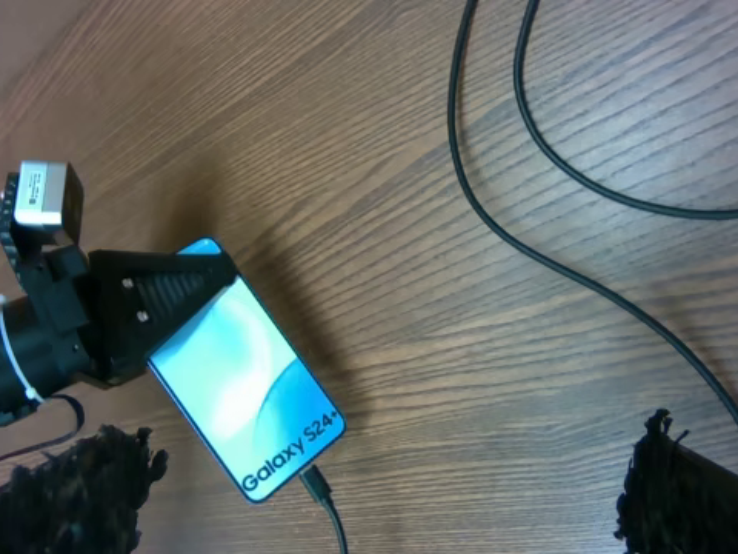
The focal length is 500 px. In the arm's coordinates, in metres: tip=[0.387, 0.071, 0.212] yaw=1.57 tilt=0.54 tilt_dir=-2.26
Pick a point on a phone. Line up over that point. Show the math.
Phone: pixel (251, 399)
Where the gripper would land: (553, 302)
Offset right in the image ≈ -0.173 m
Offset up in the image ≈ -0.064 m
Image right, in the arm's axes = (cos(yaw), sin(yaw)) = (cos(1.57), sin(1.57)) = (0.001, 1.000)
Image up, in the arm's axes = (-sin(yaw), cos(yaw)) = (-1.000, 0.001)
Move = offset right × image right + offset up × image up = -0.173 × (0.001, 1.000) + (-0.064) × (-1.000, 0.001) = (0.064, -0.173) m
Target = tip + move = (0.387, 0.071) + (0.064, -0.173) = (0.451, -0.102) m
Distance to move = √(0.064² + (-0.173)²) = 0.184 m
Lined up to begin with (within 0.02 m)? 0.184 ≥ 0.02, so no
